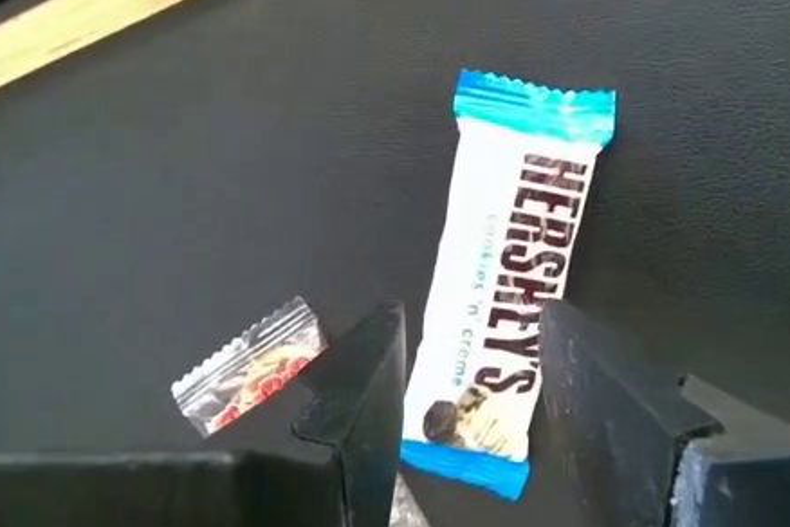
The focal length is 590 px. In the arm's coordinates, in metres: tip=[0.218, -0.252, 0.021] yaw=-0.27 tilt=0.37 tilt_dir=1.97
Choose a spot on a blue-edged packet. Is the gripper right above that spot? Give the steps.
Blue-edged packet: at (534, 127)
Spot straight below the gripper: (491, 304)
Error right in the image: about 0.008 m
Error up in the image: about 0.038 m
Image right, in the arm's axes = (cos(yaw), sin(yaw)) = (cos(-0.27), sin(-0.27)) = (0.964, -0.267)
Image up, in the arm's axes = (-sin(yaw), cos(yaw)) = (0.267, 0.964)
Move = error right * image right + error up * image up = 0.008 * (0.964, -0.267) + 0.038 * (0.267, 0.964) = (0.018, 0.034) m
Goal = tip + move = (0.218, -0.252) + (0.018, 0.034) = (0.236, -0.218) m
Distance to move = sqrt(0.018^2 + 0.034^2) = 0.038 m
Lined up (within 0.02 m)? 0.038 >= 0.02, so no
